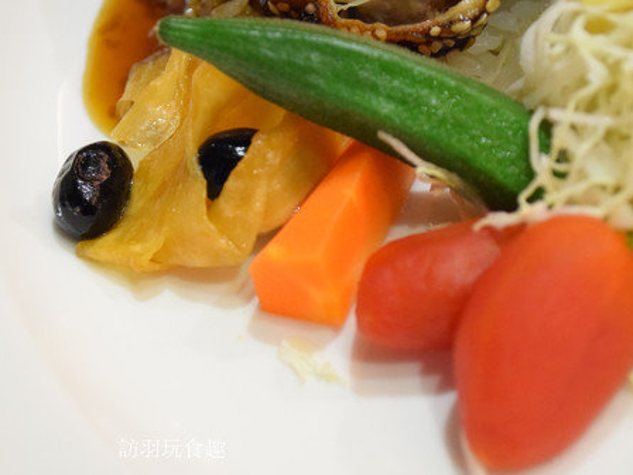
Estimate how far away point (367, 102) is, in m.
0.256
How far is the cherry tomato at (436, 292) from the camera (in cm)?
25.4
